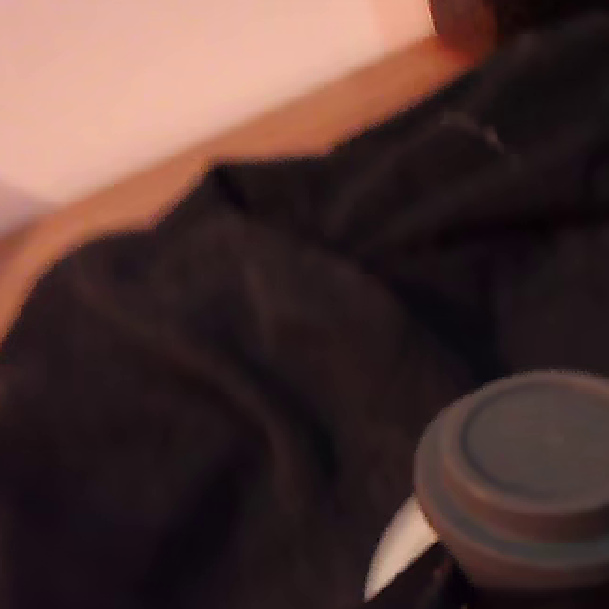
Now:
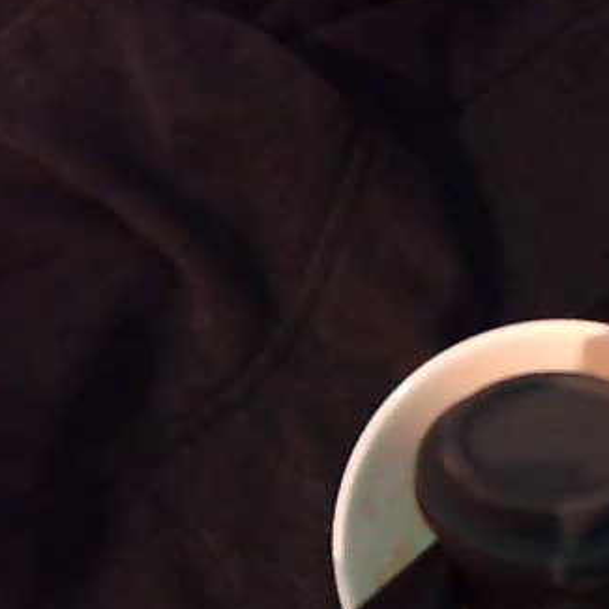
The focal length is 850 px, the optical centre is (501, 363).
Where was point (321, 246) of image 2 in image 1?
[380, 422]
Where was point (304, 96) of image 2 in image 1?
[377, 310]
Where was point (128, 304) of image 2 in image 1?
[224, 462]
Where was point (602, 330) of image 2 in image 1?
hidden
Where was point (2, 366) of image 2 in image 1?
[121, 505]
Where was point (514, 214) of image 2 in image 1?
hidden
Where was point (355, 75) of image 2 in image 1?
[418, 300]
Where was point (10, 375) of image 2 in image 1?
[126, 512]
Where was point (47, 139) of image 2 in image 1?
[181, 338]
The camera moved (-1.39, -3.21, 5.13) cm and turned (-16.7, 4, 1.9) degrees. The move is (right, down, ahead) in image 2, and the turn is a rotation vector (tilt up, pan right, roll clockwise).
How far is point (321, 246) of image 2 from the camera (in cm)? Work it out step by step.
Match in image 1: (380, 422)
Lens distortion: small
With the camera's turn undone = (380, 422) rotated by (16.7, -4, -1.9) degrees = (313, 175)
Shift in y = 175 - 246 = -71 px
Pixels from centre = 175 - 363 = -188 px
Depth = (focal length * move down - pixels from centre * move ahead) / shift = (850 * (-3.21) - (-188) * 5.13) / (-71) = (-2728.5 - (-964.44)) / (-71) = -1764.06 / (-71) = 24.8 cm
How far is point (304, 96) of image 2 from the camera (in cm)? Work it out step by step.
Match in image 1: (377, 310)
Lens distortion: small
With the camera's turn undone = (377, 310) rotated by (16.7, -4, -1.9) degrees = (299, 52)
Shift in y = 52 - 96 = -44 px
Pixels from centre = 52 - 363 = -311 px
Depth = (focal length * move down - pixels from centre * move ahead) / shift = (850 * (-3.21) - (-311) * 5.13) / (-44) = (-2728.5 - (-1595.43)) / (-44) = -1133.07 / (-44) = 25.8 cm
